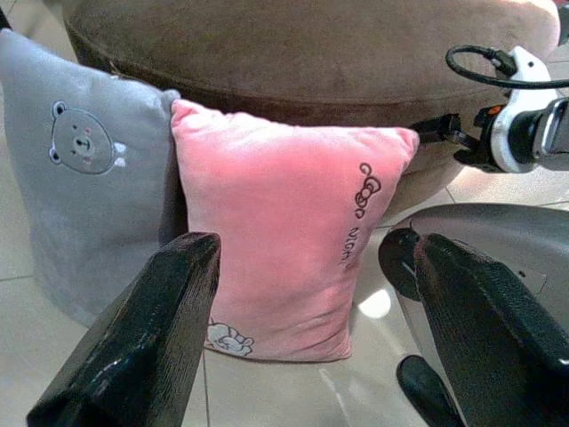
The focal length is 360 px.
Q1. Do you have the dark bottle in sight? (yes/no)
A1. no

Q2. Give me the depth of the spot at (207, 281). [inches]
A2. 3.4

